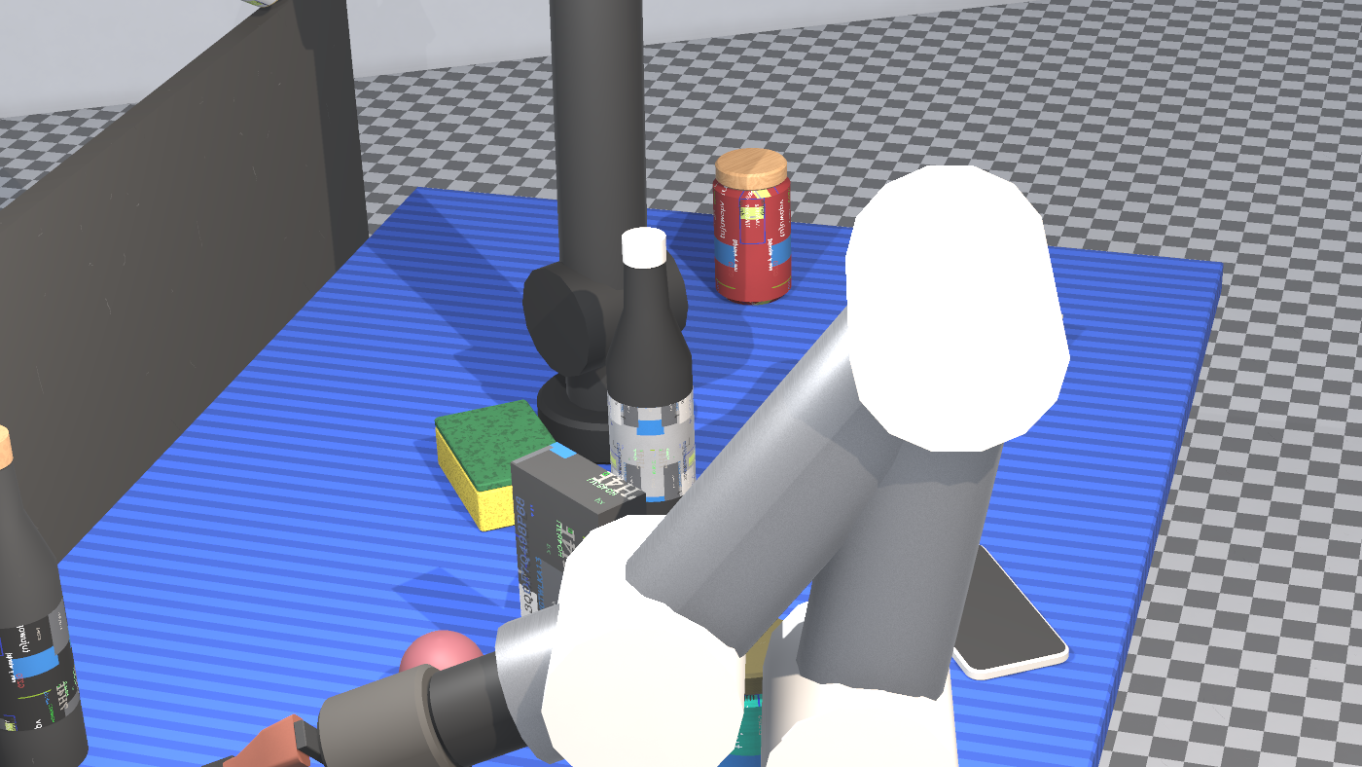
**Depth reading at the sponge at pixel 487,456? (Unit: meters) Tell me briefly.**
Somewhere near 1.9 m.

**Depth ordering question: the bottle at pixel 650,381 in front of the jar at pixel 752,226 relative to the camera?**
Yes

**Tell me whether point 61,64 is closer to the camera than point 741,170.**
No

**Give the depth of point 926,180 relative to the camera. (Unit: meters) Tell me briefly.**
Maybe 1.3 m.

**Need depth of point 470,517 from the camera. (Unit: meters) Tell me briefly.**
Approximately 1.9 m.

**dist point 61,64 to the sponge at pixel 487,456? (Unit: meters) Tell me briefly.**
Roughly 3.5 m in a straight line.

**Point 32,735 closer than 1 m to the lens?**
No

